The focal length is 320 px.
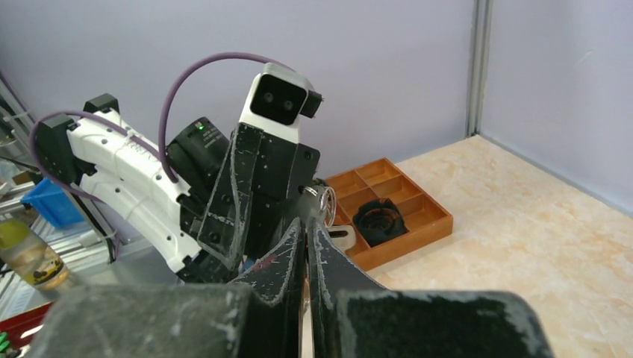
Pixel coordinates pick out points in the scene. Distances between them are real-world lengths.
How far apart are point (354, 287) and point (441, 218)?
577 mm

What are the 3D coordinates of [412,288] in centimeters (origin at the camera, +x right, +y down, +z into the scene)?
(16.6, 18.6, 55.8)

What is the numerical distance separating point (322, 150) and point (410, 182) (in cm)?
24.9

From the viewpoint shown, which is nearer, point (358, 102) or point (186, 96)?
point (186, 96)

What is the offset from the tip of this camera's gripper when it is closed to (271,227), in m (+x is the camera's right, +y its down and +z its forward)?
(-0.032, 0.016, 0.108)

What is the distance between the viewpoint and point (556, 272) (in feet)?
1.734

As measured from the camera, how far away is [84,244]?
0.818 metres

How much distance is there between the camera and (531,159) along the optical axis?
787 mm

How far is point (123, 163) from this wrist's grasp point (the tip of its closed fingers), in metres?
0.336

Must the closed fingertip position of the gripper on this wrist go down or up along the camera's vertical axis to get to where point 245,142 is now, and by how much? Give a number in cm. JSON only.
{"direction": "up", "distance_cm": 5.0}

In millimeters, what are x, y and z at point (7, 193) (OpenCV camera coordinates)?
(-1075, 43, 1110)

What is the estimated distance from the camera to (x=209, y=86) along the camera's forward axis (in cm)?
68.9

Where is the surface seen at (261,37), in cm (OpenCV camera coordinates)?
(-11.5, -30.1, 67.2)

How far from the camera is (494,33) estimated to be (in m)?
0.784

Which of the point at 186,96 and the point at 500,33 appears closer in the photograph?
the point at 186,96

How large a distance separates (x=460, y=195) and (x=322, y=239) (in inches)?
27.11

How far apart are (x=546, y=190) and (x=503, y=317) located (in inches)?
31.71

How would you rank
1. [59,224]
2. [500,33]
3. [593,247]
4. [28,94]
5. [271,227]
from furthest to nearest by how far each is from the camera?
[59,224] → [500,33] → [28,94] → [593,247] → [271,227]

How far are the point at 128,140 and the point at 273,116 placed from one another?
0.772ft

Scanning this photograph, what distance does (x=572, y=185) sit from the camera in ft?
2.283

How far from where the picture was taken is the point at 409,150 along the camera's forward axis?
942 millimetres

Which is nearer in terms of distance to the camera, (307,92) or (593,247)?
(307,92)

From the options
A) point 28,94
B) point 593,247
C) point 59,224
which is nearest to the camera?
point 593,247

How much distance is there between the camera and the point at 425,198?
2.222 ft

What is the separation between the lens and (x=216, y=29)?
2.098ft

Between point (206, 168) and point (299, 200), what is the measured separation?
120 mm

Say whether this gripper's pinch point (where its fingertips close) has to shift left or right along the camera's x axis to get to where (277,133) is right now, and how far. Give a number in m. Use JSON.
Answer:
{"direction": "left", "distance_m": 0.030}
